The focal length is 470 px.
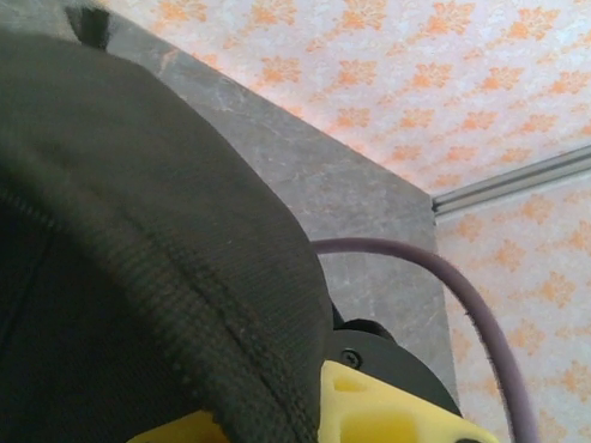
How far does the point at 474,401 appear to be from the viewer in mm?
796

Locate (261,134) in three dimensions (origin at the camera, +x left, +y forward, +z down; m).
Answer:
(0.040, 0.565, -0.104)

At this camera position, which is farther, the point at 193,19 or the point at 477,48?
the point at 477,48

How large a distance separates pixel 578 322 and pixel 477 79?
0.42m

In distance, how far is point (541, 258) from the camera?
2.573 feet

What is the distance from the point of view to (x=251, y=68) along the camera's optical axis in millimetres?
563

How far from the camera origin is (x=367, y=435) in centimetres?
7.1

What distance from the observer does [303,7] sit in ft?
1.57

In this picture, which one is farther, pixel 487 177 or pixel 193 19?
pixel 487 177

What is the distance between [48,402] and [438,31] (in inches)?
20.29

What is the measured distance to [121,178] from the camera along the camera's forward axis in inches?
2.59

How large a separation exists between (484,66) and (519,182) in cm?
32.2

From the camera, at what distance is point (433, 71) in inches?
22.74

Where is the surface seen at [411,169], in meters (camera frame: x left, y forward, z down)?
(-0.201, 0.810, -0.090)

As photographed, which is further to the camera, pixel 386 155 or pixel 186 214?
pixel 386 155

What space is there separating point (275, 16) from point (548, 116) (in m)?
0.43

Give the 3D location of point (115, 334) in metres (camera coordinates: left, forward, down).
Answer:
(0.055, 0.144, 0.034)

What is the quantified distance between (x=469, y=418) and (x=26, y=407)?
0.80 metres

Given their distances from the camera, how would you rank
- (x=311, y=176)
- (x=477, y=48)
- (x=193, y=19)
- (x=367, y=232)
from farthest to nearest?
(x=367, y=232)
(x=311, y=176)
(x=477, y=48)
(x=193, y=19)

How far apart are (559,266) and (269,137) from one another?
20.86 inches

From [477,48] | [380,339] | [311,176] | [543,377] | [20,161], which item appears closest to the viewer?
[20,161]

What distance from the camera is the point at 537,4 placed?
0.48 metres

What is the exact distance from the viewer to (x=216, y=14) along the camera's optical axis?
1.591ft
